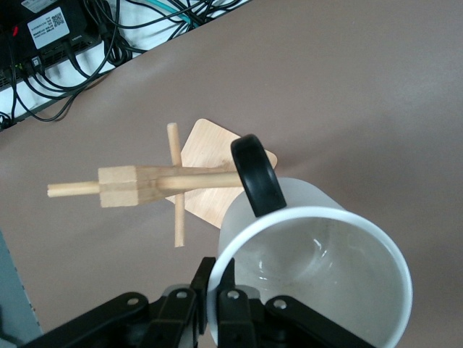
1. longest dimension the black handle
3.6 cm
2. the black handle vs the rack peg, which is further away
the rack peg
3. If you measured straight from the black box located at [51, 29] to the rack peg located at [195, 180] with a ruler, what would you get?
56.9 cm
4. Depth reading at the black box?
55.0 cm
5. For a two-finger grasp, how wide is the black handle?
1.5 cm
